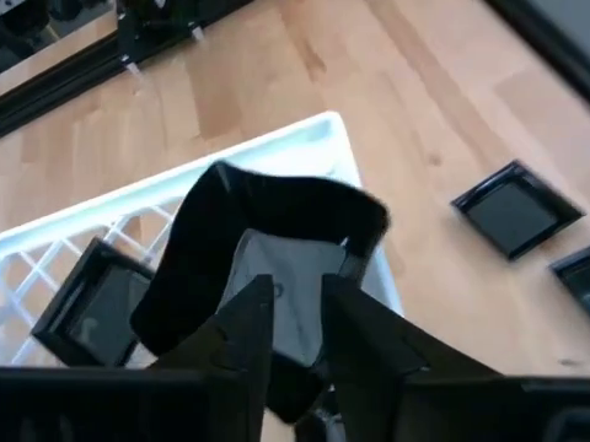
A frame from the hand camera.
Would nudging the camera rightward bring the square plate located at (82,332) closer to the middle of the view?
Options: yes | no
=> no
If a spotlight crossed the photo starting at the right edge, would it light the black plate located at (518,213) before or after lighting the centre?
Options: before | after
=> before
If a crop mistakenly cut the black plate located at (518,213) out of the photo, which half was kept, right or left?
Options: right | left
=> left
